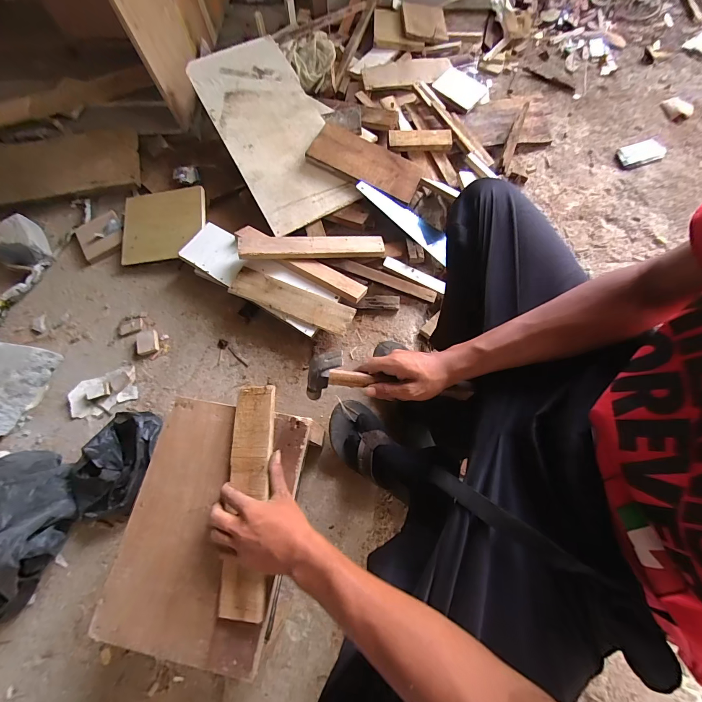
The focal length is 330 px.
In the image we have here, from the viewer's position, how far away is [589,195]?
3.019 ft

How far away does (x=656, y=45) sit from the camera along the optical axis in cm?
109.2

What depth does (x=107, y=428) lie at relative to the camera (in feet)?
2.25

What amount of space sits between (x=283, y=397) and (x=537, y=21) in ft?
5.02

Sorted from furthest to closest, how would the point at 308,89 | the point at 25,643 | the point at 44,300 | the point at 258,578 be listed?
the point at 308,89, the point at 44,300, the point at 25,643, the point at 258,578

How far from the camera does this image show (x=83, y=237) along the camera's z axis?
89.6 cm

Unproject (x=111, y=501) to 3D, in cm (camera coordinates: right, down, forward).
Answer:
(-46.4, 29.1, 64.4)

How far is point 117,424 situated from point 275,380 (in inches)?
13.08

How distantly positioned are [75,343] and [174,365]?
268mm

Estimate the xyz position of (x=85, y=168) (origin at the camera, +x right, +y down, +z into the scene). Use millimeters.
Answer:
(-770, -529, 965)

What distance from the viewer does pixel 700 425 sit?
23.9cm

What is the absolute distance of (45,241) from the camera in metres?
0.91

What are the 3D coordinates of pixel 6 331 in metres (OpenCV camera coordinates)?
(-0.864, -0.048, 0.835)

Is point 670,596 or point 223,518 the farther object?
point 223,518

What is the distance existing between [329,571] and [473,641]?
5.93 inches

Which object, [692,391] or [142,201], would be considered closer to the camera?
[692,391]

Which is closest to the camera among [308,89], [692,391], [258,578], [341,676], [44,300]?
[692,391]

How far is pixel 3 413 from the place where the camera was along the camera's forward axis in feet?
2.40

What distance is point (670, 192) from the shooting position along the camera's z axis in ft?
2.97

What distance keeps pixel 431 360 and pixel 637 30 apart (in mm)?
1545

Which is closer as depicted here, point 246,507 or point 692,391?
point 692,391

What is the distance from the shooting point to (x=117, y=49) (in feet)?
3.53

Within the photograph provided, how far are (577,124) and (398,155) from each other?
606mm
